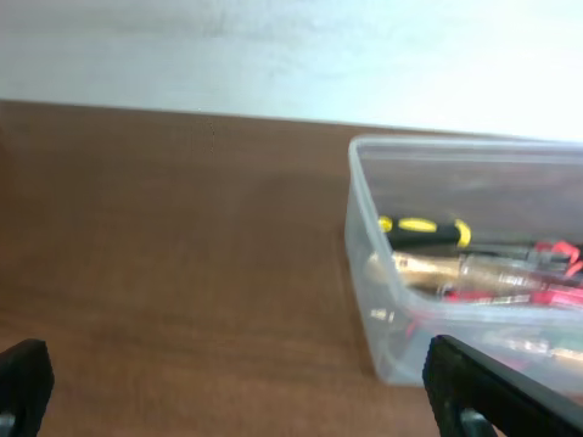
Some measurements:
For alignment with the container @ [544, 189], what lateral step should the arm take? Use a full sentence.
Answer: In the left-right direction, the container @ [544, 189] is displaced from the claw by 28.9 centimeters right.
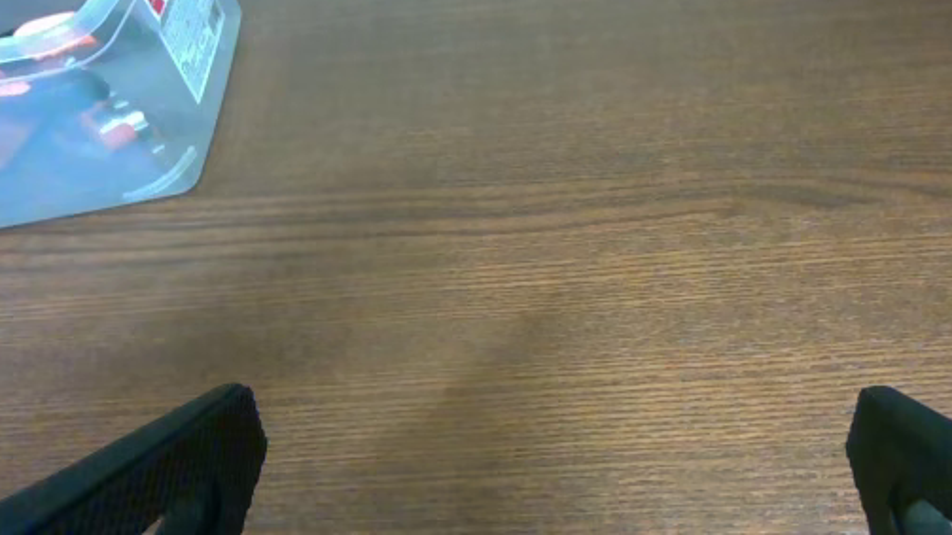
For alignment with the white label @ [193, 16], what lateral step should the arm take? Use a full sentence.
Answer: In the left-right direction, the white label @ [193, 16] is displaced from the claw by 18.6 centimeters left.
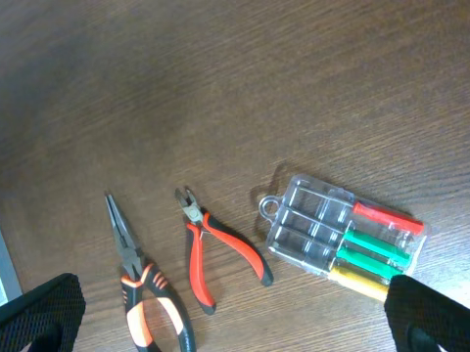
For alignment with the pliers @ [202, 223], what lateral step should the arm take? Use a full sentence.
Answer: In the left-right direction, the pliers @ [202, 223] is displaced from the claw by 2.9 centimeters left.
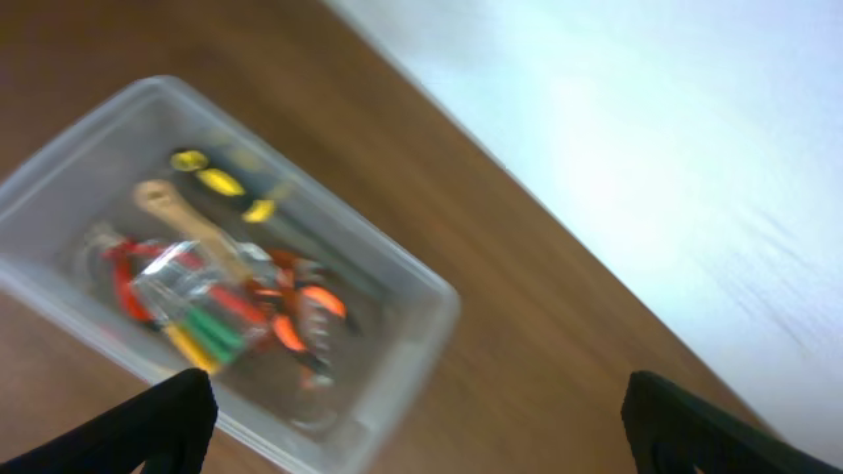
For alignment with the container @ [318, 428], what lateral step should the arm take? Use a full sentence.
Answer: In the left-right direction, the container @ [318, 428] is displaced from the claw by 9.4 centimeters left.
